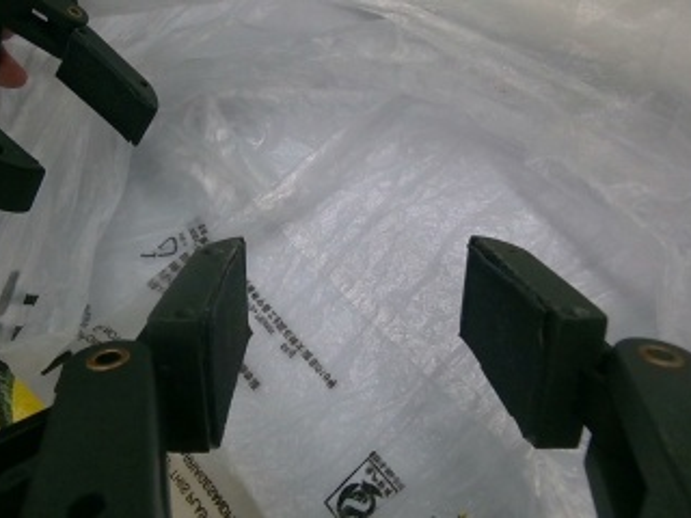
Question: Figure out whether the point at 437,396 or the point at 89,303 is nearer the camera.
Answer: point at 437,396

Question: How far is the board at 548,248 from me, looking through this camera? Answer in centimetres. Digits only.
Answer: No board in this image.

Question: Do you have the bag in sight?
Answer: Yes.

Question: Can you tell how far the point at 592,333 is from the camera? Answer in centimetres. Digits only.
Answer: 7.2

